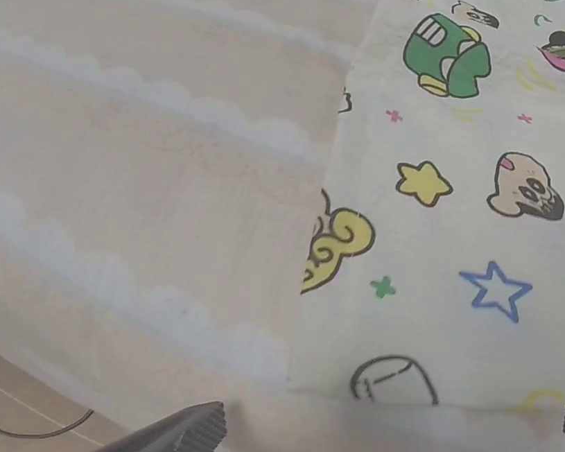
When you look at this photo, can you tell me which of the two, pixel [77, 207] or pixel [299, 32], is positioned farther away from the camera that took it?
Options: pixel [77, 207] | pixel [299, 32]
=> pixel [299, 32]
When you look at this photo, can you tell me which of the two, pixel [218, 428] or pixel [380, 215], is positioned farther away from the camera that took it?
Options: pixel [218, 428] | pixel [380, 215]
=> pixel [380, 215]
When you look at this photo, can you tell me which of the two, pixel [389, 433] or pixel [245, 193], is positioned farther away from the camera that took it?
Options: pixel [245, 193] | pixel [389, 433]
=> pixel [245, 193]
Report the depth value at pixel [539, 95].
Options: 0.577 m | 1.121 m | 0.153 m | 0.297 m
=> 0.153 m
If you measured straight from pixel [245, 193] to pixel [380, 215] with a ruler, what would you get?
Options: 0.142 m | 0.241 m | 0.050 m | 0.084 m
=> 0.050 m
